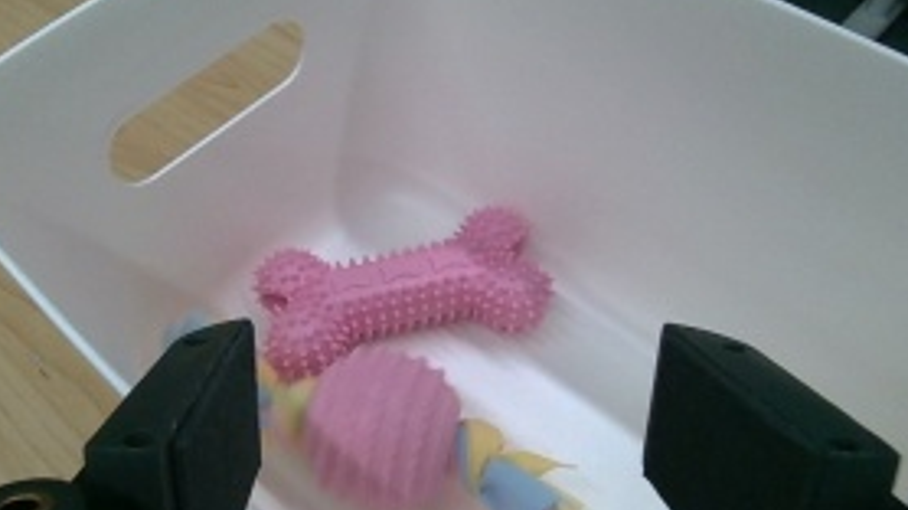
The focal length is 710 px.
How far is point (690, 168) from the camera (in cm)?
23.3
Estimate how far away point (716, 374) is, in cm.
8.8
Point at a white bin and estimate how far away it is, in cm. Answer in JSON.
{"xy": [782, 194], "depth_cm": 21.5}
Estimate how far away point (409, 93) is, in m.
0.287
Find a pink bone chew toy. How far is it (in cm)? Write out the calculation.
Location: (458, 279)
Edges: (271, 318), (530, 264)
Span in the image = sqrt((530 - 271)^2 + (318 - 264)^2) = 265 px
Actual span ≈ 10.5 cm
Depth = focal length * actual span / span in the image = 710 * 10.5 / 265 = 28.1 cm
